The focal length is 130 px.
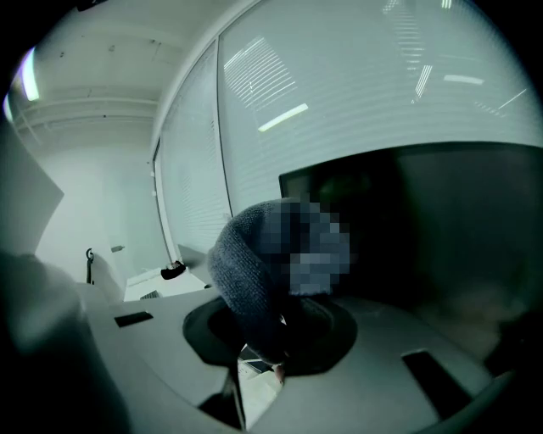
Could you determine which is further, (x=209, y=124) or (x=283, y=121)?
(x=209, y=124)

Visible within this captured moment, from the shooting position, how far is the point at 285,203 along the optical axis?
0.301ft

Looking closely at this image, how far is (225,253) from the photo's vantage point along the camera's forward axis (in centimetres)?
7.4

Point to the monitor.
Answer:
(424, 225)

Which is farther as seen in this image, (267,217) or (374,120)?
(374,120)

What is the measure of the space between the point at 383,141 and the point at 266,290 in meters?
0.313

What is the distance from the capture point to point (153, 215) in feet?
5.597

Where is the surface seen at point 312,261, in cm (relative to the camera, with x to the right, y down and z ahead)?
(2.7, 3.2, 8.2)

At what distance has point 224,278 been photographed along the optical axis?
69 mm

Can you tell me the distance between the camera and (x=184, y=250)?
889 millimetres

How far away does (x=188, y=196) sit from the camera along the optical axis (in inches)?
27.69

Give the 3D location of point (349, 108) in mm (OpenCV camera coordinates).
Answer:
(166, -229, 202)

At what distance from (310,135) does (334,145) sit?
6.3 cm

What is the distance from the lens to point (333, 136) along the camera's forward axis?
9.46 inches

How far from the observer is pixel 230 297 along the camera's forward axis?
0.064m

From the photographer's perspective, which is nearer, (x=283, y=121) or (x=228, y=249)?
(x=228, y=249)

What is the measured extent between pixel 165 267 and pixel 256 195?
1.344m

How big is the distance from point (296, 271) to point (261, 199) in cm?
33.0

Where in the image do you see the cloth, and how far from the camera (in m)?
[242,267], 0.070 m
